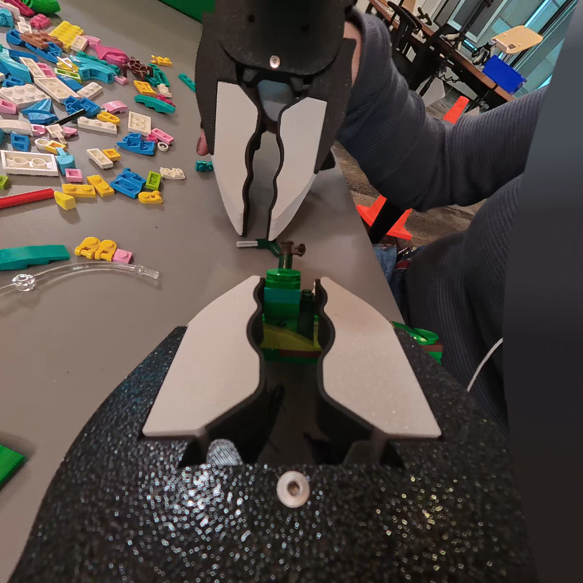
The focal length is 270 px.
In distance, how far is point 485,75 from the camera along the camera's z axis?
1.902 meters

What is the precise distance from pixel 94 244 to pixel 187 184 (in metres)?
0.092

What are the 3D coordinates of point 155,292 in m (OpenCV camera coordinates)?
(-0.080, 0.001, 0.158)

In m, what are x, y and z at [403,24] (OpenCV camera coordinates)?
(0.727, -1.738, 1.836)

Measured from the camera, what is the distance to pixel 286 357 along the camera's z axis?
0.440 feet

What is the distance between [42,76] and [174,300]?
0.684ft

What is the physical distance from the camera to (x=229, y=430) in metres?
0.066

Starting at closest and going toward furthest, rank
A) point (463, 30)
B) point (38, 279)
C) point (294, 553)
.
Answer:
point (294, 553) < point (38, 279) < point (463, 30)

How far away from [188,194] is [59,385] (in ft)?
0.501

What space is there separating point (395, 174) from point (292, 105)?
0.605ft

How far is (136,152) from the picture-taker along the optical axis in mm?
213

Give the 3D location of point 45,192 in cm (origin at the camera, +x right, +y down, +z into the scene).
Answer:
(-14.2, -5.7, 15.8)

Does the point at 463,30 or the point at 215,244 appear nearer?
the point at 215,244

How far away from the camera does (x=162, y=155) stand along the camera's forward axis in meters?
0.225

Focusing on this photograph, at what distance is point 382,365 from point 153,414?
6.2cm

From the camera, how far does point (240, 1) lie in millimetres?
154

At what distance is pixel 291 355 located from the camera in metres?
0.132

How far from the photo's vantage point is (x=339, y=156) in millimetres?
2096

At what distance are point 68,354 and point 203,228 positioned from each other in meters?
0.113

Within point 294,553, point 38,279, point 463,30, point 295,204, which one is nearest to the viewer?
point 294,553

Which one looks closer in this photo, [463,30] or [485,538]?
[485,538]

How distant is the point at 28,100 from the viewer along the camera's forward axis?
0.192 meters

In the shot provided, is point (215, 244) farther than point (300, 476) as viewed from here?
Yes
